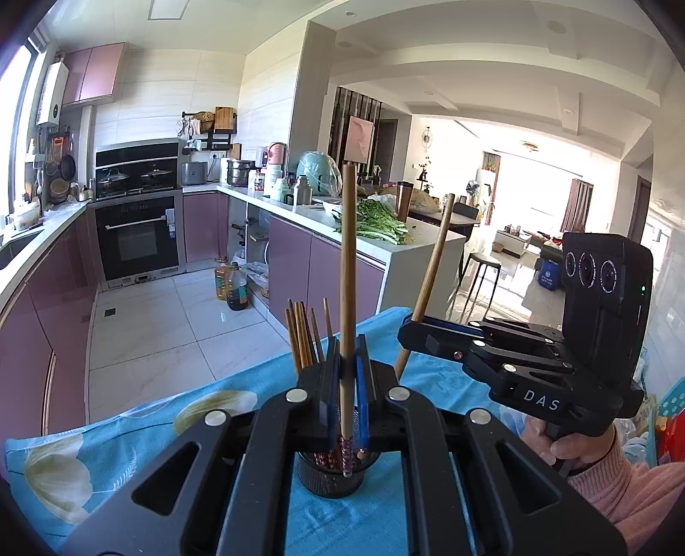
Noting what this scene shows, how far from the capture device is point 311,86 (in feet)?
5.074

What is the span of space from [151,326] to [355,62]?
324.1cm

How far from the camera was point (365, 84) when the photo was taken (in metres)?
3.102

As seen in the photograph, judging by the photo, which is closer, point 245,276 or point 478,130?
point 245,276

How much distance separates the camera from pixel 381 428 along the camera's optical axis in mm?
68

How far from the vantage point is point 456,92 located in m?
2.811

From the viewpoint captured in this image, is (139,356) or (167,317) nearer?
(139,356)

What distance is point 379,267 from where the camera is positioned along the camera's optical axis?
85.5 cm

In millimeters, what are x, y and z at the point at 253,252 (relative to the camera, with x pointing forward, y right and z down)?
(1762, -639, -162)

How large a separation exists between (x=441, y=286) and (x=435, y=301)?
0.076 m

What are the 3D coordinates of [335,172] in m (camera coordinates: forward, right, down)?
(1.741, -0.066, -0.722)

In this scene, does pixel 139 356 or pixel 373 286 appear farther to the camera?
pixel 139 356

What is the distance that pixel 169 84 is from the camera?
5.341 ft

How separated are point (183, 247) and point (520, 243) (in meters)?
4.960

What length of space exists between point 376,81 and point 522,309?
359.1cm

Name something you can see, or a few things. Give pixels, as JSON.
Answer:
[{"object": "wooden chopstick", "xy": [349, 257]}, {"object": "dark mesh holder", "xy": [338, 475]}]

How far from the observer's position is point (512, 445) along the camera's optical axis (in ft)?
0.164

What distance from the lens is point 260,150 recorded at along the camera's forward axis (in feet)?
5.848
